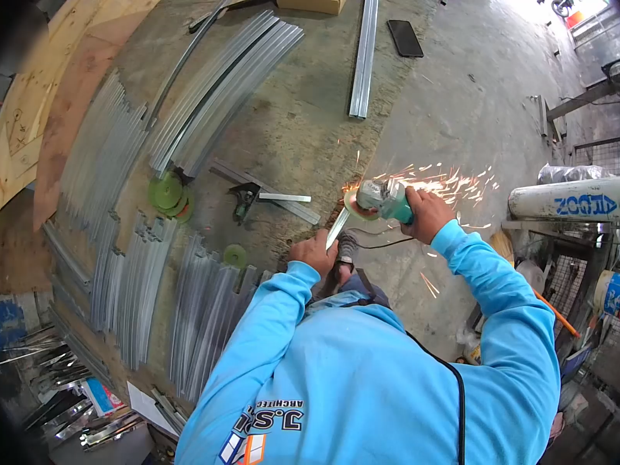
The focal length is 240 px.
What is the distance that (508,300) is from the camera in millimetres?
275

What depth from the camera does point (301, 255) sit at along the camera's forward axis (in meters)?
0.50

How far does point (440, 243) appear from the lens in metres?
0.40

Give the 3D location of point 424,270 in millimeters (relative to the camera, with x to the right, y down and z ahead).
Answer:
(643, 217, 1226)

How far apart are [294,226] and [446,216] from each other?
0.34 m

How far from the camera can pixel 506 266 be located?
0.30 metres

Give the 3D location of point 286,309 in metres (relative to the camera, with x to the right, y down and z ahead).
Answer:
(-0.043, 0.138, 0.413)

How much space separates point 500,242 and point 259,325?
5.026 feet

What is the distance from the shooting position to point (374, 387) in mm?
210

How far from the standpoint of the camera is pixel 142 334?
0.57 m

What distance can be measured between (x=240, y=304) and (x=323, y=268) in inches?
9.61

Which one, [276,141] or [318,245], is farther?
[276,141]

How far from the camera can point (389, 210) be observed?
0.45m

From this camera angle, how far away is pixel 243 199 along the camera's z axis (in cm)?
56.0

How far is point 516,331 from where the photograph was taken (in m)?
0.22

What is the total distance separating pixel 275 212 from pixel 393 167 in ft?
2.98

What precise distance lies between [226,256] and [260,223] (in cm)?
12.0

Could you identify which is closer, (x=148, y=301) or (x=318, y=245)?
(x=318, y=245)

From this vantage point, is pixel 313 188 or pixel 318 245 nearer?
pixel 318 245

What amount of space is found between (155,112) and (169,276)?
1.579 ft

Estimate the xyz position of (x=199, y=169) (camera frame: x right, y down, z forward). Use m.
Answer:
(-0.293, -0.165, 0.567)
